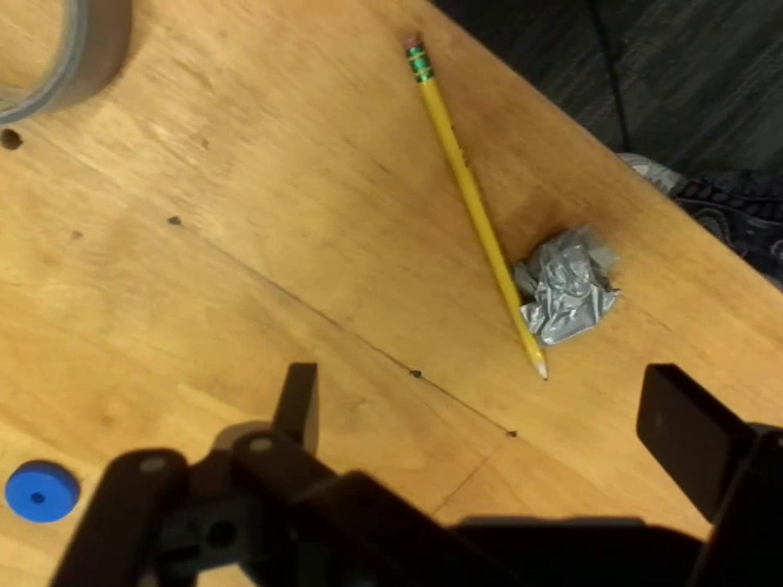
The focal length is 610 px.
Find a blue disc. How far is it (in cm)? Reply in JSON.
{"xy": [43, 490], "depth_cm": 33.9}
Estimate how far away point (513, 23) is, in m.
1.09
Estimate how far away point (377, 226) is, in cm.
29.0
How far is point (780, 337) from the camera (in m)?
0.32
